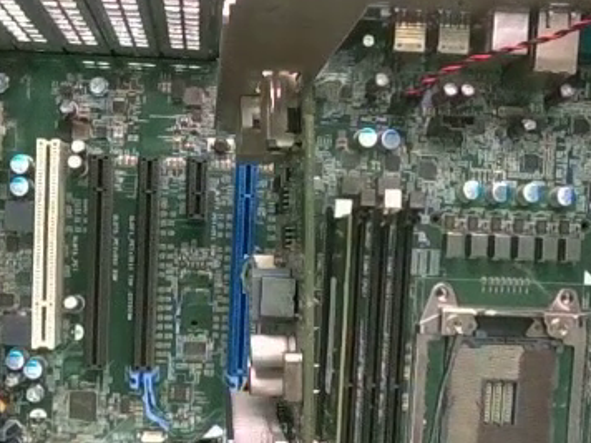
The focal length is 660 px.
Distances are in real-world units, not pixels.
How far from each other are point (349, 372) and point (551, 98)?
145 mm

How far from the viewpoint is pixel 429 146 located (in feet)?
0.956

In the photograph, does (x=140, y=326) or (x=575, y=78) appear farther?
(x=575, y=78)

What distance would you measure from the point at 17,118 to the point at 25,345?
9.5 cm

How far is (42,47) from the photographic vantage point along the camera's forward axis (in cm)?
26.2

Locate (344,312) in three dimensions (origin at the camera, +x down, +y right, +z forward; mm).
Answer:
(39, 20, 281)

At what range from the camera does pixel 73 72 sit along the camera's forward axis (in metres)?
0.271

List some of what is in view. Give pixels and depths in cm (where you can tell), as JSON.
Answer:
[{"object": "gpu", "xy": [276, 286]}, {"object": "empty processor socket", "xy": [503, 400], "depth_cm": 29.3}]

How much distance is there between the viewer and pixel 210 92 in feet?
0.913

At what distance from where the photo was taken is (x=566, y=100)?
0.298 metres

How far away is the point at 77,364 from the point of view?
0.266 metres

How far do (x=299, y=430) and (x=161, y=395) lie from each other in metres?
0.166

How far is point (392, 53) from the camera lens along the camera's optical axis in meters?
0.286

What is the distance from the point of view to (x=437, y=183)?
0.291 meters

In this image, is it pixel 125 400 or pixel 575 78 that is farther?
pixel 575 78

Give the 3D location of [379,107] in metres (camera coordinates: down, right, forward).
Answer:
(-0.048, 0.035, 0.289)

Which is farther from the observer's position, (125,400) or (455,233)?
(455,233)
